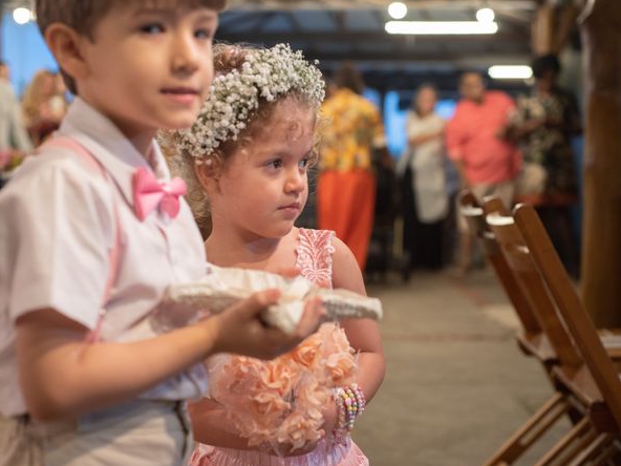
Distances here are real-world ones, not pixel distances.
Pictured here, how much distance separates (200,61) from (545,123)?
29.4 feet

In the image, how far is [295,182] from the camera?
76.5 inches

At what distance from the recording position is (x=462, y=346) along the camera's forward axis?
669 cm

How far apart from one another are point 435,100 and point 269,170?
9.23m

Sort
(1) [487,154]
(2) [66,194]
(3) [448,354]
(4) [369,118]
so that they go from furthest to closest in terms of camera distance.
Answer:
(1) [487,154] → (4) [369,118] → (3) [448,354] → (2) [66,194]

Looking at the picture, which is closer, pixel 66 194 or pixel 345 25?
pixel 66 194

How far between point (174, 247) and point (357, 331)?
32.0 inches

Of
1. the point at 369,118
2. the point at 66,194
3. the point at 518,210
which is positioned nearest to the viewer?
the point at 66,194

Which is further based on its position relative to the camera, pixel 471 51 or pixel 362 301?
pixel 471 51

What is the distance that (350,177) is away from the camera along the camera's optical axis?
890 centimetres

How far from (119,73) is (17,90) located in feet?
53.3

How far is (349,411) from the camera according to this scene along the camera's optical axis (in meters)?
1.88

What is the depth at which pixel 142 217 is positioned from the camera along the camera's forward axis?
4.03 ft

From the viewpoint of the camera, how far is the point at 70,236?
3.71 ft

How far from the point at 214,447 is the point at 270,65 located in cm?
76

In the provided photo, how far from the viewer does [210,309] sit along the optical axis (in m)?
1.24

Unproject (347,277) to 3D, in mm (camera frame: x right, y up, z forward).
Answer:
(76, -91, 2122)

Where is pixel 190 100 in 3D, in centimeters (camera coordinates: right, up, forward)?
(-14, 16, 122)

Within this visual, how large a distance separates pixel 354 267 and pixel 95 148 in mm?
985

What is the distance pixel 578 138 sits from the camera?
12.3 m

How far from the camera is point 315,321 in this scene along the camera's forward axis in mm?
1179

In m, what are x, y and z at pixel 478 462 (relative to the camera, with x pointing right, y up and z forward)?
(0.66, -0.90, 4.12)
